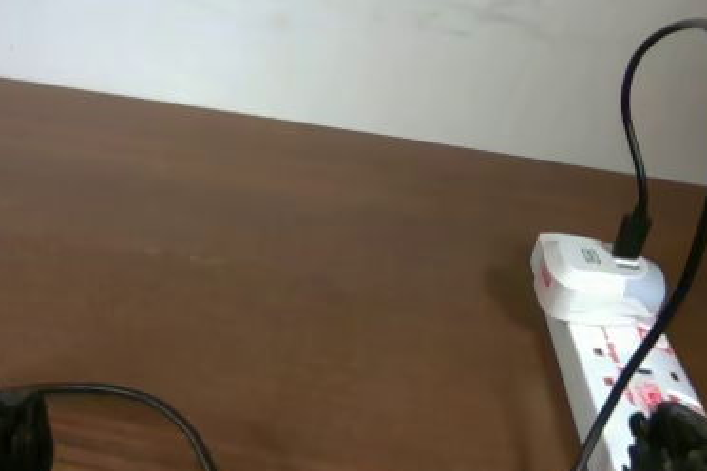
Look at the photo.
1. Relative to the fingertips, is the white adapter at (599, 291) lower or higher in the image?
higher
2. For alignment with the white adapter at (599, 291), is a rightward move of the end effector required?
yes
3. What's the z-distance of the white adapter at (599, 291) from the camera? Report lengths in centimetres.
34.8 cm
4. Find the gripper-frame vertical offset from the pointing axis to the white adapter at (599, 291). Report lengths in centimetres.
12.0 cm down
